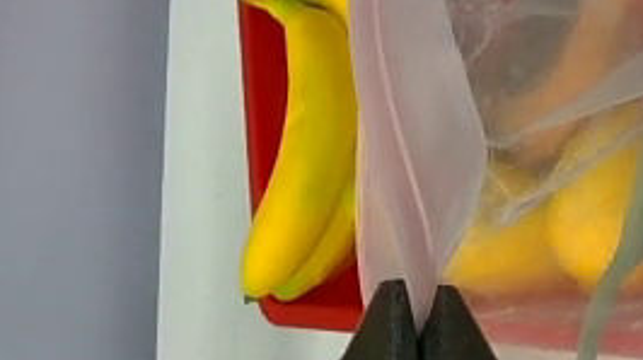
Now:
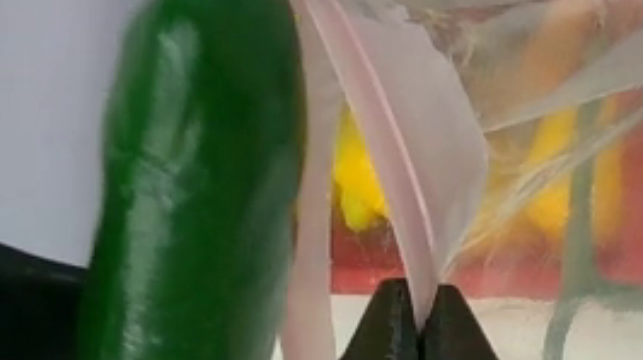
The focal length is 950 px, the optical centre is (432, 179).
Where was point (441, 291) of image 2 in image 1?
on the gripper
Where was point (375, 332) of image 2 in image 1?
on the gripper
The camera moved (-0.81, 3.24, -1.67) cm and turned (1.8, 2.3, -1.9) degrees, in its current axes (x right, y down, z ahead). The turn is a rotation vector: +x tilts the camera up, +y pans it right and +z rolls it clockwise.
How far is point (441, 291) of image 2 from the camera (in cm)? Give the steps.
Same point in image 1: it moves with the camera, so can't triangulate
Estimated depth ~ 13.9 cm
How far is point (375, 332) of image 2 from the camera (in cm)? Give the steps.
Same point in image 1: it moves with the camera, so can't triangulate
Estimated depth ~ 12.0 cm
